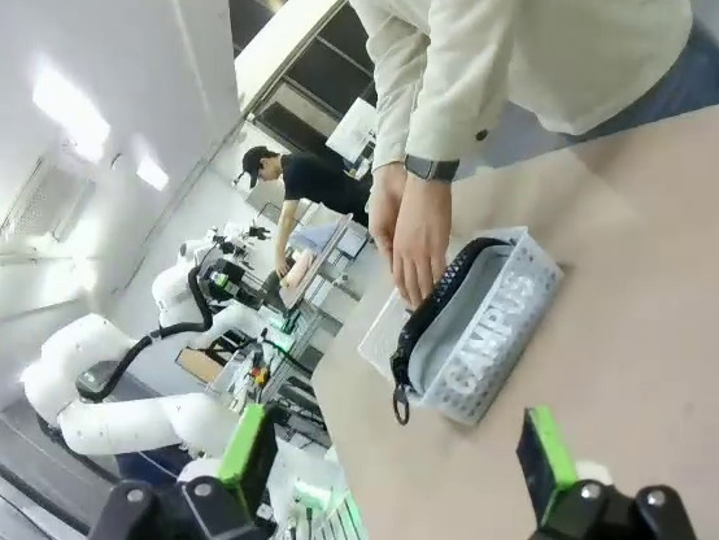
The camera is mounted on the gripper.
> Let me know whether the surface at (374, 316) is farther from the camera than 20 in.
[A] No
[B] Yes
B
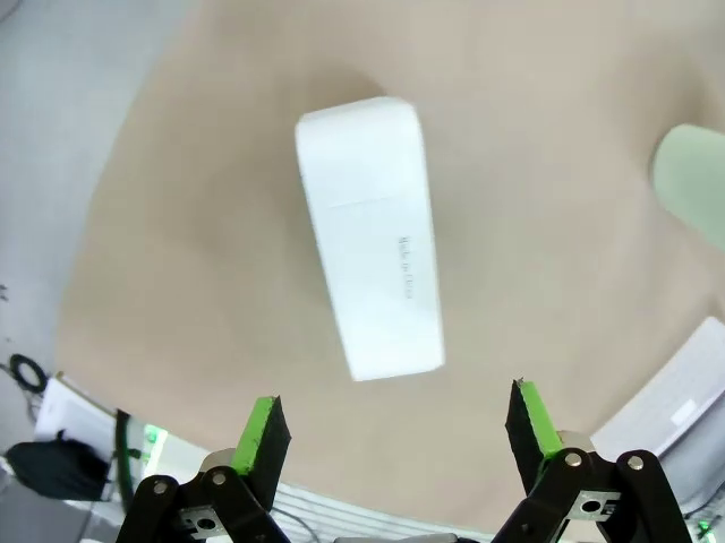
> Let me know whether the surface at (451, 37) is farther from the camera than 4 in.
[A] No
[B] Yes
B
